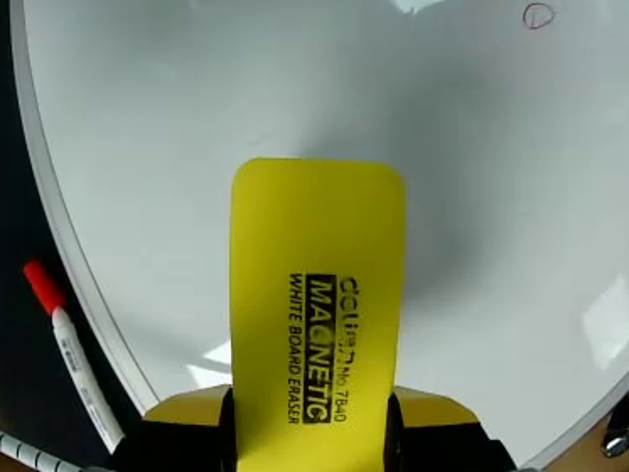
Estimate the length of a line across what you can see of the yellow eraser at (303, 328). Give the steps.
Real size ≈ 4.3 cm
Opposite edges: (231, 328), (397, 328)
Apparent size = 397 - 231 = 166 px
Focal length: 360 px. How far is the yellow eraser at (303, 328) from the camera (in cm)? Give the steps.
Depth = focal length * real size / apparent size = 360 * 4.3 / 166 = 9.3 cm
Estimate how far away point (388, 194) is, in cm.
9.1
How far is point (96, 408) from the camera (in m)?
0.171
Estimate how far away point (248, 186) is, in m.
0.089
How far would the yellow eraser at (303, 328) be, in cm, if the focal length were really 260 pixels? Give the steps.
Depth = focal length * real size / apparent size = 260 * 4.3 / 166 = 6.7 cm
